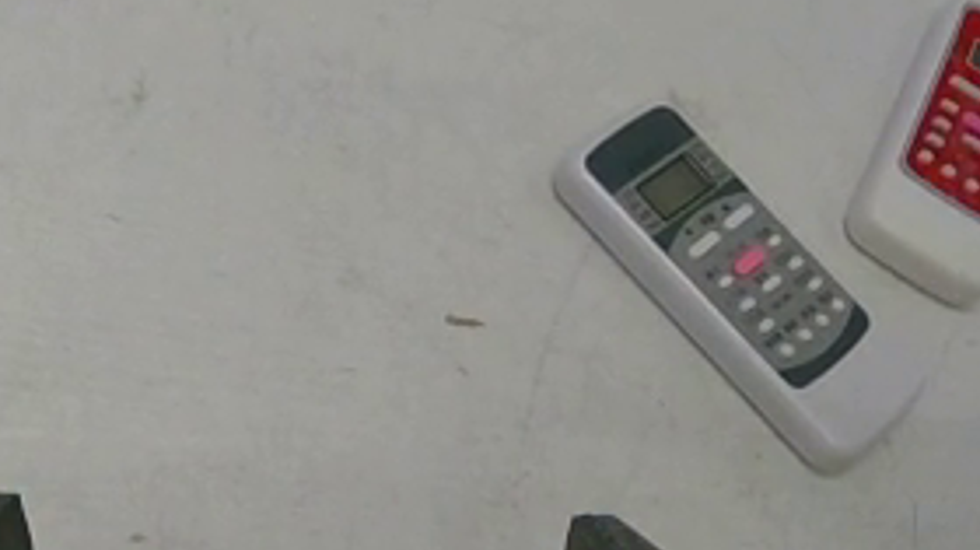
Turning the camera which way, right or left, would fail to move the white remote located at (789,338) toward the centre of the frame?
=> Left
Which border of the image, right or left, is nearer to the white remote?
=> Right
